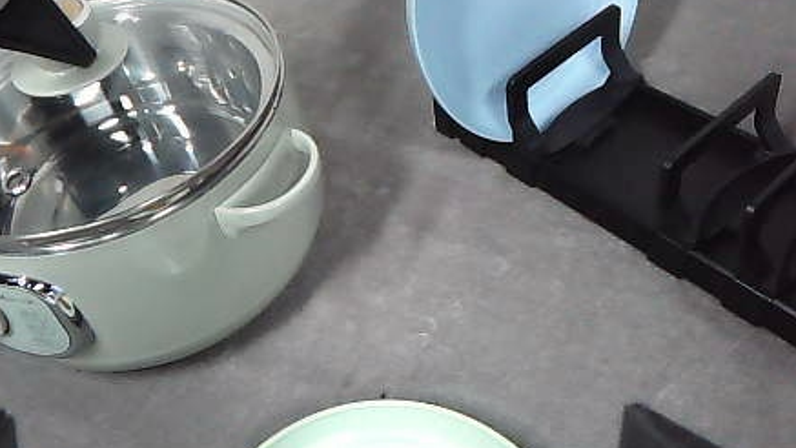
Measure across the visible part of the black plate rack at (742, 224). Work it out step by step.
True size ≈ 12.8 cm
Opposite edges: (655, 263), (771, 75)
Size in the image = √((771 − 655)² + (263 − 75)²) = 221 px
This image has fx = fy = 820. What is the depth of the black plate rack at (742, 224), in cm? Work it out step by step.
Depth = focal length × true size ÷ size in the image = 820 × 12.8 ÷ 221 = 47.5 cm
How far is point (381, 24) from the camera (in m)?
0.73
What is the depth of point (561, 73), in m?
0.58
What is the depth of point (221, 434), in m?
0.49
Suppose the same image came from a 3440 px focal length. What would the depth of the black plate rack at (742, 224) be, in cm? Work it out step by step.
Depth = focal length × true size ÷ size in the image = 3440 × 12.8 ÷ 221 = 199.2 cm
